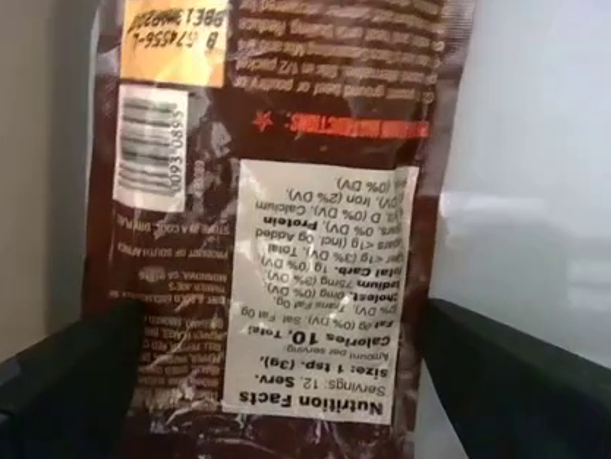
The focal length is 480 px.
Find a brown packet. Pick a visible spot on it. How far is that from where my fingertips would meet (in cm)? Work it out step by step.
Where the fingertips would meet: pixel (286, 322), depth ~ 11.0 cm
Brown packet: pixel (276, 85), depth ~ 8.9 cm
Ahead = object depth - fingertip depth = 8.9 - 11.0 = -2.1 cm
Right of the fingertips ~ -0.4 cm
Down from the fingertips ~ -4.8 cm
Total distance = sqrt(ahead**2 + right**2 + down**2) = sqrt((-2.1)**2 + (-0.4)**2 + (-4.8)**2) = 5.3 cm
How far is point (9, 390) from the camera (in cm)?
6.4
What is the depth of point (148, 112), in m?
0.092
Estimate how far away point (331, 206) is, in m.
0.092
